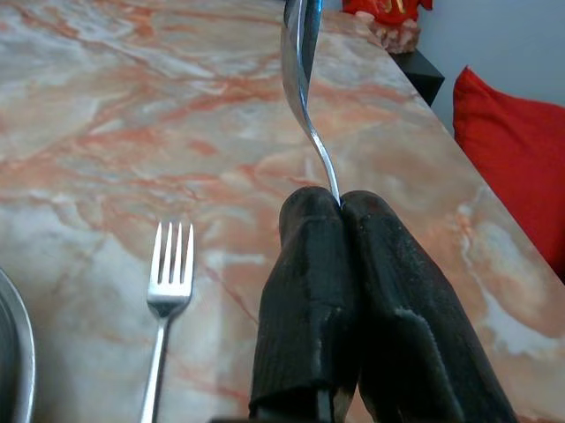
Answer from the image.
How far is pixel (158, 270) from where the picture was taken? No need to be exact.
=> Approximately 0.20 m
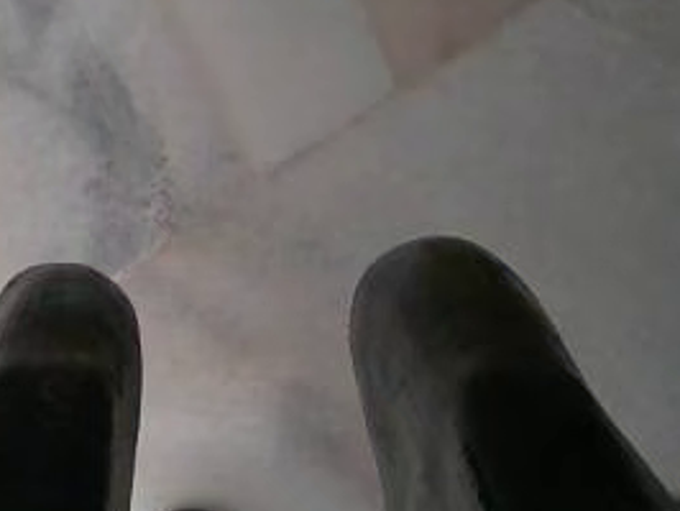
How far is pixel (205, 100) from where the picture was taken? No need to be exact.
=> Approximately 0.67 m
